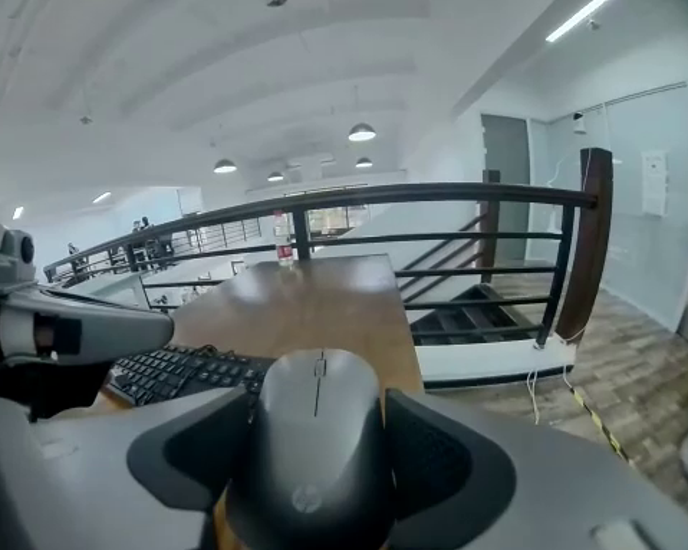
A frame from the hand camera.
closest to lens, the spot at pixel (285,132) or the spot at pixel (335,104):
spot at pixel (335,104)
the spot at pixel (270,343) / the spot at pixel (365,114) distance (metres):
6.16
the spot at pixel (206,151) behind the spot at pixel (211,312) (depth) (metres):
4.62
camera range to the spot at pixel (454,256) (metres):
2.35
farther from camera (the spot at pixel (270,343) vs the spot at pixel (365,114)):
spot at pixel (365,114)
measured distance the spot at pixel (211,312) to the spot at pixel (285,132) (metres):
6.28
